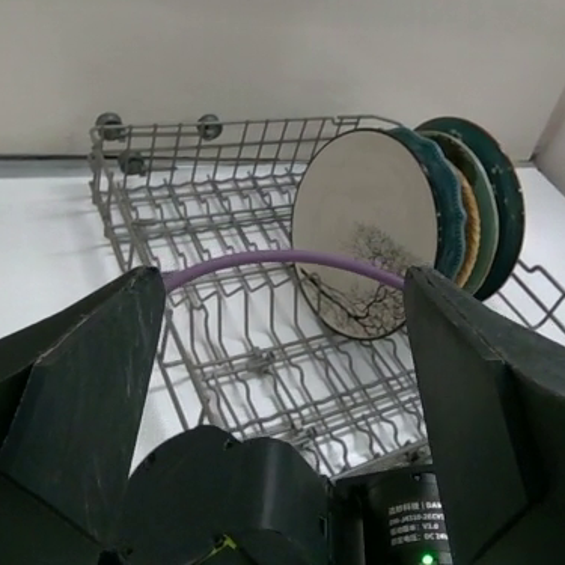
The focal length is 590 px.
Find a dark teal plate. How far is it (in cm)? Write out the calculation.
Pixel: (452, 217)
Edge pixels: (413, 131), (461, 264)
Span in the image = √((461 - 413)² + (264 - 131)²) = 141 px
Actual span ≈ 13.8 cm
Depth = focal length · actual span / span in the image = 590 · 13.8 / 141 = 57.7 cm
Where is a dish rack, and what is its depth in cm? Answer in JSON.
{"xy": [187, 195], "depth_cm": 72.7}
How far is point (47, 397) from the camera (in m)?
0.083
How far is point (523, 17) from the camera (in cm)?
87.7
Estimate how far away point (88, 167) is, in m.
0.723
